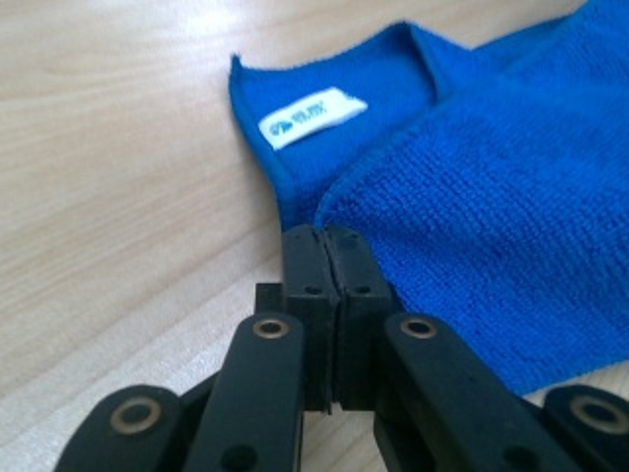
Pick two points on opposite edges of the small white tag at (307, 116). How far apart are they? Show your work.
Real size ~ 3.5 cm
Edges: (264, 134), (353, 97)
Size in the image = sqrt((353 - 264)**2 + (134 - 97)**2) = 96 px
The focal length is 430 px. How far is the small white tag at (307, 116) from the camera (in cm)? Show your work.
Depth = focal length * real size / size in the image = 430 * 3.5 / 96 = 15.7 cm
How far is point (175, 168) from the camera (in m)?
0.145
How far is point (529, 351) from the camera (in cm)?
10.4
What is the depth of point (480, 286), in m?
0.111
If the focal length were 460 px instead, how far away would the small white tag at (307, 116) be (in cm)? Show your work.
Depth = focal length * real size / size in the image = 460 * 3.5 / 96 = 16.8 cm
